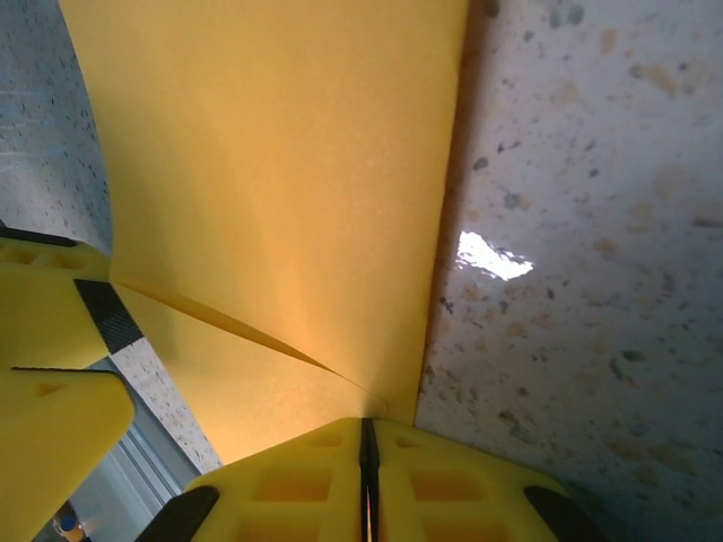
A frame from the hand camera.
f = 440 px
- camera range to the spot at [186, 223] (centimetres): 10.4
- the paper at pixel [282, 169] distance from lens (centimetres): 7.8
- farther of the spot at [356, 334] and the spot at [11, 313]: spot at [11, 313]
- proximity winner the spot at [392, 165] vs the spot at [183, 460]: spot at [392, 165]
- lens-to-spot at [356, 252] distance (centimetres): 7.4
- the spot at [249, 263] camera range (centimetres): 9.4
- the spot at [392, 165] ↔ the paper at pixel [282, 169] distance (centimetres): 2.3
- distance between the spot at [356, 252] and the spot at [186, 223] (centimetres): 5.1
